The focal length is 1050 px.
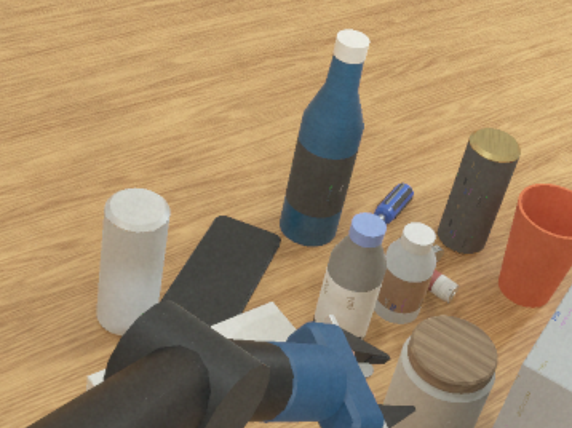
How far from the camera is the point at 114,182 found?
1.093 meters

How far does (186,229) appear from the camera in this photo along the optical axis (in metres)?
1.059

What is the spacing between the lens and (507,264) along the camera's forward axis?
104.1 cm

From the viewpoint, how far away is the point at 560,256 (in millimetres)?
993

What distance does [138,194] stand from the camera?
2.901 feet

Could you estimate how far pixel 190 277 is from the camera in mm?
999

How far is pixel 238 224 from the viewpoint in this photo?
106.4 centimetres

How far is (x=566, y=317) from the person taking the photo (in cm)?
64.5

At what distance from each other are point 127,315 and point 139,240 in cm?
9.0

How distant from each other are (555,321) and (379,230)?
0.270 m

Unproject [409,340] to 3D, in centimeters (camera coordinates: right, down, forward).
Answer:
(10.2, 10.5, 87.0)

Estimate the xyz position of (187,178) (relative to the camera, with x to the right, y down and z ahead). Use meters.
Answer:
(-0.103, -0.038, 1.117)

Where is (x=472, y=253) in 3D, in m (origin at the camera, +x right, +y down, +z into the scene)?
(0.194, 0.041, 1.092)

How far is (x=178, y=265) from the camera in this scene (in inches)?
40.12
